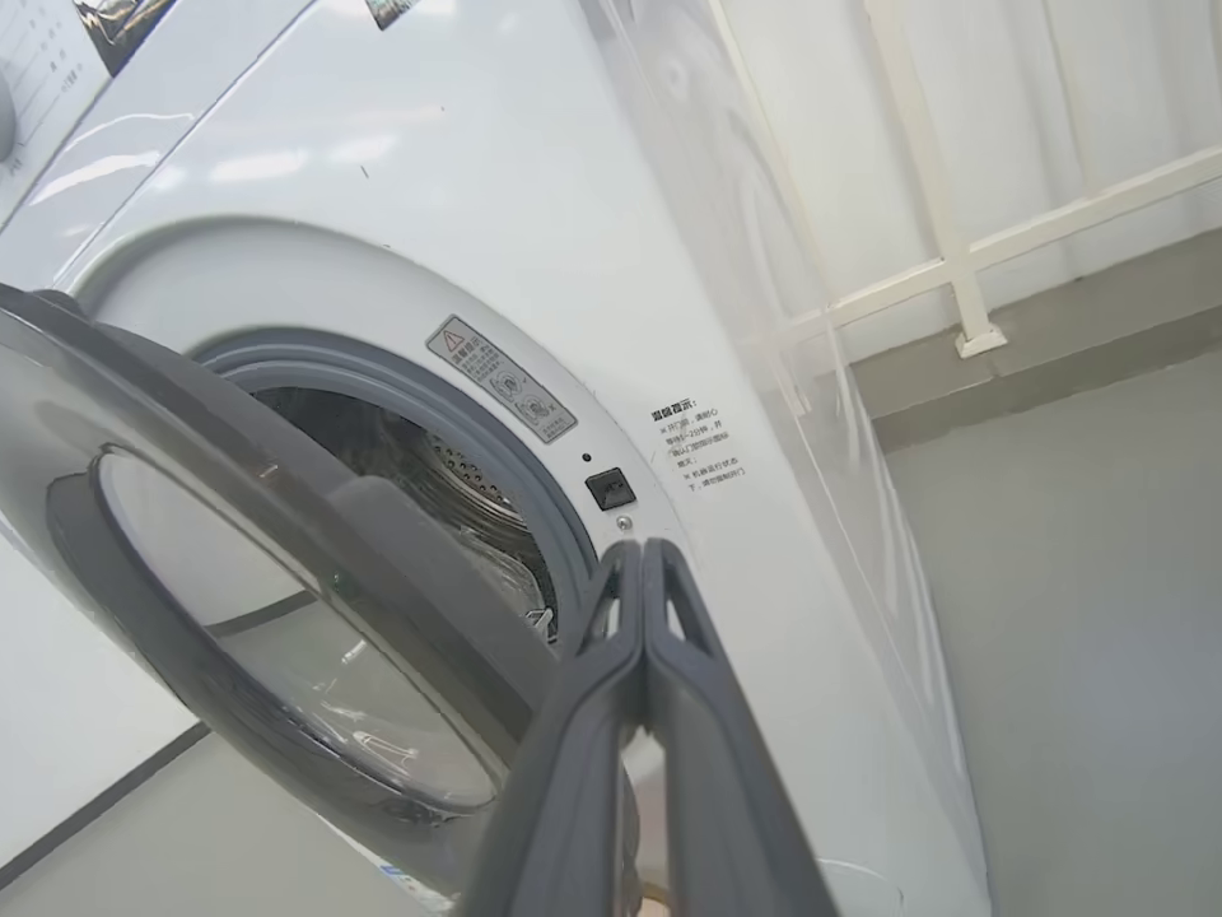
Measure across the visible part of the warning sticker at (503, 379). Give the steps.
Physical size ≈ 8.0 cm
Edge pixels: (439, 328), (566, 431)
Size in pixels = √((566 − 439)² + (431 − 328)²) = 164 px
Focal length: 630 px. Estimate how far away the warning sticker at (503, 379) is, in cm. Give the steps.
Distance = focal length × physical size ÷ size in pixels = 630 × 8.0 ÷ 164 = 30.7 cm
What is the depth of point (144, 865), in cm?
115.3
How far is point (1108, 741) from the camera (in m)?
0.520
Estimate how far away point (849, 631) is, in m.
0.316
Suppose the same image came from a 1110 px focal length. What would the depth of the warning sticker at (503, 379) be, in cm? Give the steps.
Distance = focal length × physical size ÷ size in pixels = 1110 × 8.0 ÷ 164 = 54.1 cm
